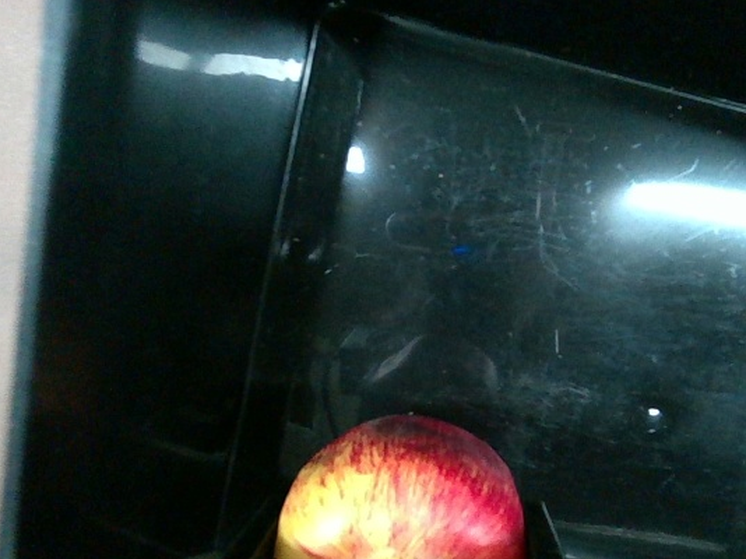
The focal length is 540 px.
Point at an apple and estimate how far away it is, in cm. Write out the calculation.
Location: (401, 556)
Edges: (277, 541), (524, 541)
Apparent size = 524 - 277 = 247 px
Real size ≈ 6.0 cm
Depth = focal length × real size / apparent size = 540 × 6.0 / 247 = 13.1 cm
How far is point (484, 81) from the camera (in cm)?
17.6
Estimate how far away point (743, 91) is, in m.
0.16
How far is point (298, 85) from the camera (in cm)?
17.2
